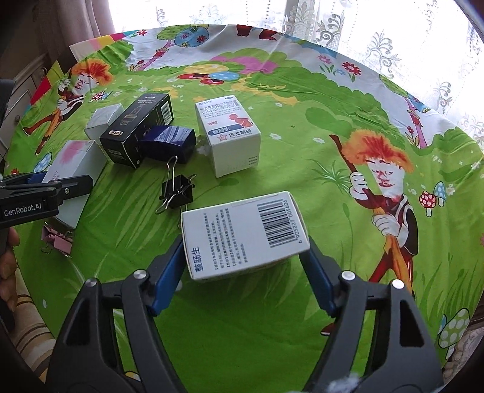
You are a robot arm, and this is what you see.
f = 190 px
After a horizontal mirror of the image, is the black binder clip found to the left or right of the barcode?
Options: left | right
right
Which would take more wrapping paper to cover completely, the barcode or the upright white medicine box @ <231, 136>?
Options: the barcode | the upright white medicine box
the upright white medicine box
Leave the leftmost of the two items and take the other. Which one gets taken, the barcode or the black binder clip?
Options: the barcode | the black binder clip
the barcode
